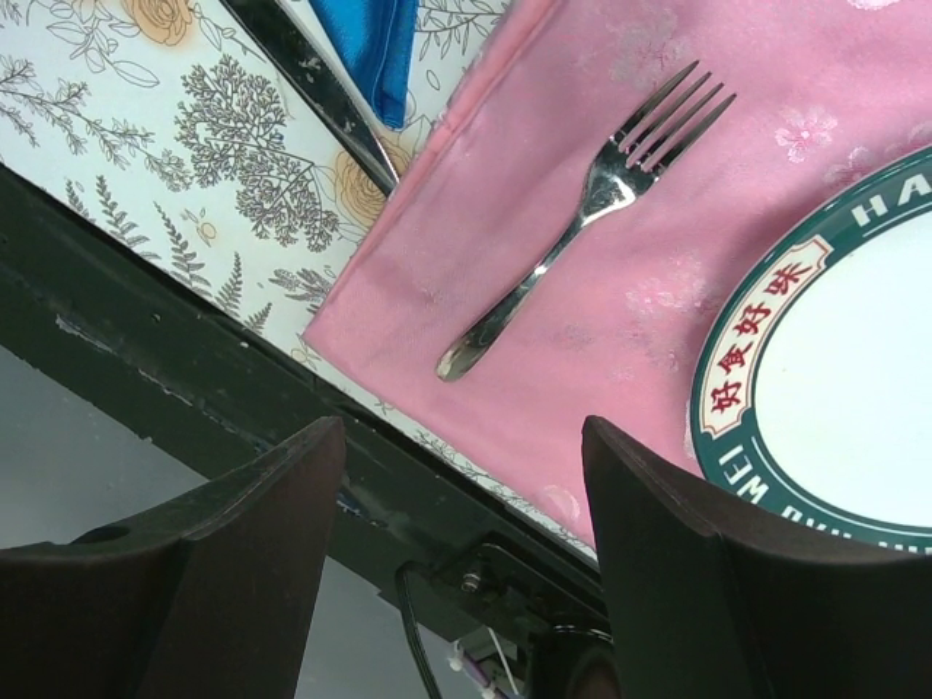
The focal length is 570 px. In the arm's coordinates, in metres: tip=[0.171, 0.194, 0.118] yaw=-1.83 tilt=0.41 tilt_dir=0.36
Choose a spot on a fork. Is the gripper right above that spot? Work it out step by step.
Fork: at (632, 160)
Spot straight below the gripper: (525, 280)
Gap right in the image ≈ 0.036 m
Gap up in the image ≈ 0.049 m
Image right, in the arm's axes = (cos(yaw), sin(yaw)) = (cos(-1.83), sin(-1.83)) = (-0.256, -0.967)
Image up, in the arm's axes = (-sin(yaw), cos(yaw)) = (0.967, -0.256)
Move = gap right * image right + gap up * image up = 0.036 * (-0.256, -0.967) + 0.049 * (0.967, -0.256) = (0.038, -0.047) m
New position = tip + move = (0.171, 0.194) + (0.038, -0.047) = (0.209, 0.147) m
Length of the move = sqrt(0.038^2 + (-0.047)^2) = 0.060 m
Lined up (within 0.02 m)? 0.060 >= 0.02, so no
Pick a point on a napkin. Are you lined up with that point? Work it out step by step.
Napkin: at (826, 76)
Spot straight below the gripper: (525, 280)
Gap right in the image ≈ 0.090 m
Gap up in the image ≈ 0.078 m
Image right, in the arm's axes = (cos(yaw), sin(yaw)) = (cos(-1.83), sin(-1.83)) = (-0.256, -0.967)
Image up, in the arm's axes = (-sin(yaw), cos(yaw)) = (0.967, -0.256)
Move = gap right * image right + gap up * image up = 0.090 * (-0.256, -0.967) + 0.078 * (0.967, -0.256) = (0.052, -0.107) m
New position = tip + move = (0.171, 0.194) + (0.052, -0.107) = (0.223, 0.087) m
Length of the move = sqrt(0.052^2 + (-0.107)^2) = 0.119 m
Lined up (within 0.02 m)? 0.119 >= 0.02, so no
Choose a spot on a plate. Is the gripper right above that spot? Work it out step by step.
Plate: at (810, 407)
Spot straight below the gripper: (525, 280)
Gap right in the image ≈ 0.119 m
Gap up in the image ≈ -0.043 m
Image right, in the arm's axes = (cos(yaw), sin(yaw)) = (cos(-1.83), sin(-1.83)) = (-0.256, -0.967)
Image up, in the arm's axes = (-sin(yaw), cos(yaw)) = (0.967, -0.256)
Move = gap right * image right + gap up * image up = 0.119 * (-0.256, -0.967) + (-0.043) * (0.967, -0.256) = (-0.072, -0.104) m
New position = tip + move = (0.171, 0.194) + (-0.072, -0.104) = (0.099, 0.090) m
Length of the move = sqrt((-0.072)^2 + (-0.104)^2) = 0.126 m
Lined up (within 0.02 m)? 0.126 >= 0.02, so no
